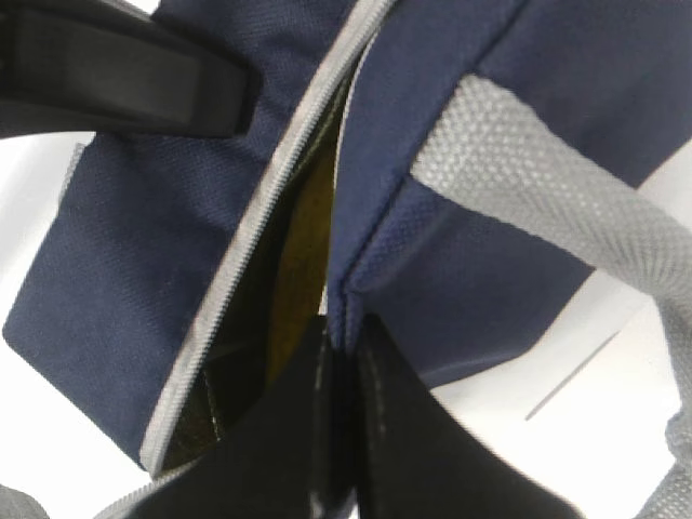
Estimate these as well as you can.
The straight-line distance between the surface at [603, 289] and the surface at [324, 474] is 240 millimeters.
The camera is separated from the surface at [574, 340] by 272 millimeters.
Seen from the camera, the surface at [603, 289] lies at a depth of 267 millimeters.
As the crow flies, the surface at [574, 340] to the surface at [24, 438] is 394 millimeters.
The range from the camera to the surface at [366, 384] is 88 millimeters.
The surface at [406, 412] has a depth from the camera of 79 millimeters.
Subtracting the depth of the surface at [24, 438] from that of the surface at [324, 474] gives -335 millimeters.
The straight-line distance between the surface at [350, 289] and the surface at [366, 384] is 22 millimeters.
